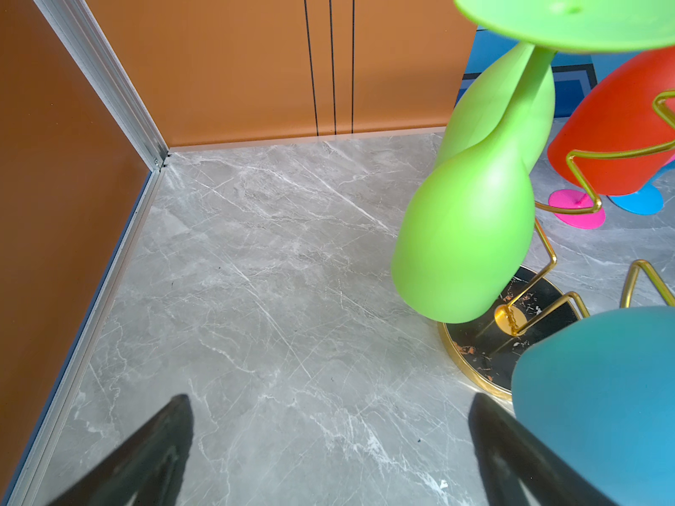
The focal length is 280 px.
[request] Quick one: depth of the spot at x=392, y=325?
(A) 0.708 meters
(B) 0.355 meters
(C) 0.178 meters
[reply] B
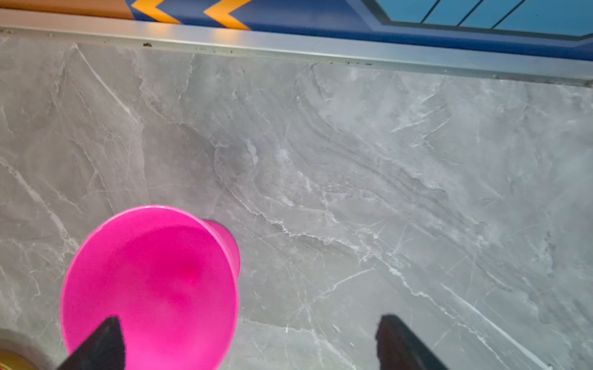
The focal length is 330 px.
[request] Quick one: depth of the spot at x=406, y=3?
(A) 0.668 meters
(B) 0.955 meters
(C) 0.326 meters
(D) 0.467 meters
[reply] C
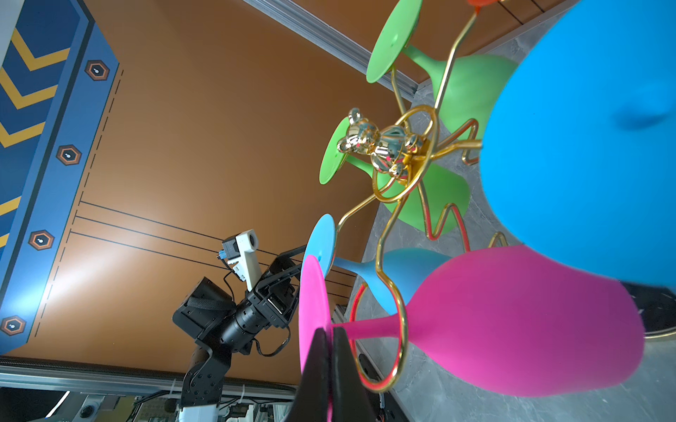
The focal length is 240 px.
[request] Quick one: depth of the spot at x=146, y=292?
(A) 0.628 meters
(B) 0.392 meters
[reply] A
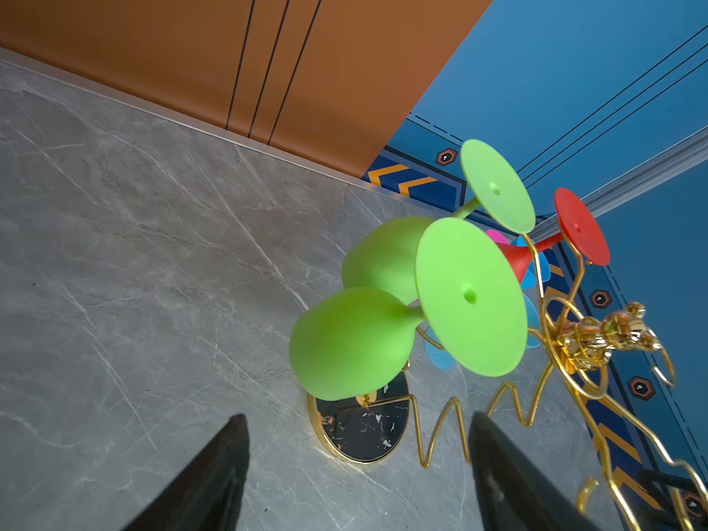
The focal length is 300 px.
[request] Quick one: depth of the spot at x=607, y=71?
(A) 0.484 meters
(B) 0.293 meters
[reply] A
